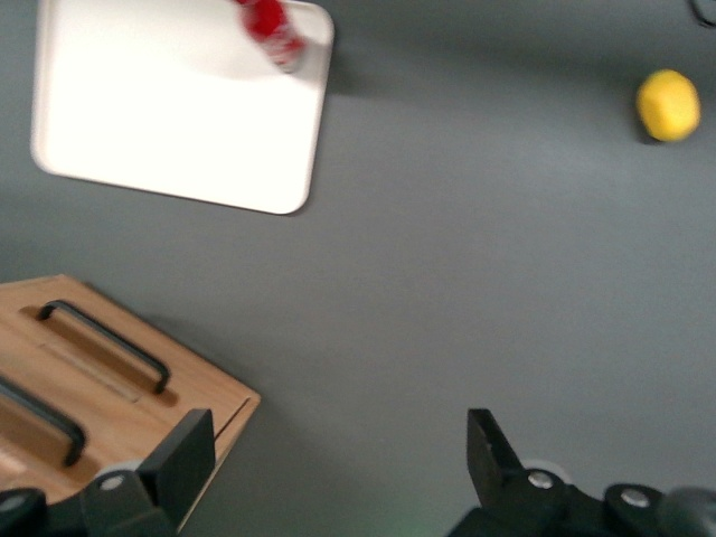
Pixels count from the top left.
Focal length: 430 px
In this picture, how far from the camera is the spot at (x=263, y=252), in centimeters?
60.1 centimeters
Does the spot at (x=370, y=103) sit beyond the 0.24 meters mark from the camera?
yes
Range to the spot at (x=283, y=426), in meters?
0.639 meters
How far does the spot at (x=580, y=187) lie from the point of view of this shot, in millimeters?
568 millimeters
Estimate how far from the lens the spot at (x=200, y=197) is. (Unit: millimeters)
592 millimeters
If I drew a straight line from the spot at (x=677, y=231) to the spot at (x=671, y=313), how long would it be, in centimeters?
11.4 centimeters
